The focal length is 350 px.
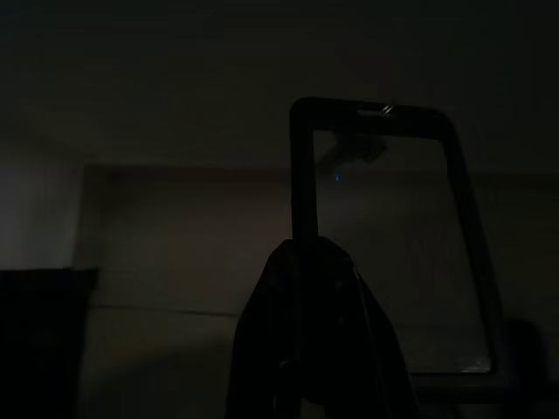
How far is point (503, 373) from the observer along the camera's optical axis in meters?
0.10

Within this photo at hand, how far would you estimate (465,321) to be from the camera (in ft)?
0.36

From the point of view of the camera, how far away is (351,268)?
8.4 centimetres

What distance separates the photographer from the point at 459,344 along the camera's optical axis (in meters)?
0.11

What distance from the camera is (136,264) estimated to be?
726mm

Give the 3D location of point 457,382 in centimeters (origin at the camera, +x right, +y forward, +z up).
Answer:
(5.1, 10.0, -5.0)

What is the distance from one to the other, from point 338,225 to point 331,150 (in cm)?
2.7

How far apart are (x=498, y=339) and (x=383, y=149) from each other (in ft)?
0.24

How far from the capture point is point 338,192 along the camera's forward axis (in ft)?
0.39

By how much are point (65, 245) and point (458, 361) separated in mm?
678

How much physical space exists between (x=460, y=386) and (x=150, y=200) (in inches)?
29.18

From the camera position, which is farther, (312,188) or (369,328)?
(312,188)

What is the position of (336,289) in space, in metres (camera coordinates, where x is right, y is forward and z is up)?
(0.013, 0.077, -0.018)

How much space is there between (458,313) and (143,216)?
0.73 metres

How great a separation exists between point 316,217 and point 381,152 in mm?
38

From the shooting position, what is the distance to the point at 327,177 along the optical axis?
0.396ft

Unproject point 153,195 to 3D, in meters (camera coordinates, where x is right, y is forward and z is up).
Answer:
(-0.275, 0.760, 0.029)

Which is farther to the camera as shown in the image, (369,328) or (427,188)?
(427,188)

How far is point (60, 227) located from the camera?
60.8 centimetres

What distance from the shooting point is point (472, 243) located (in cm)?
12.1
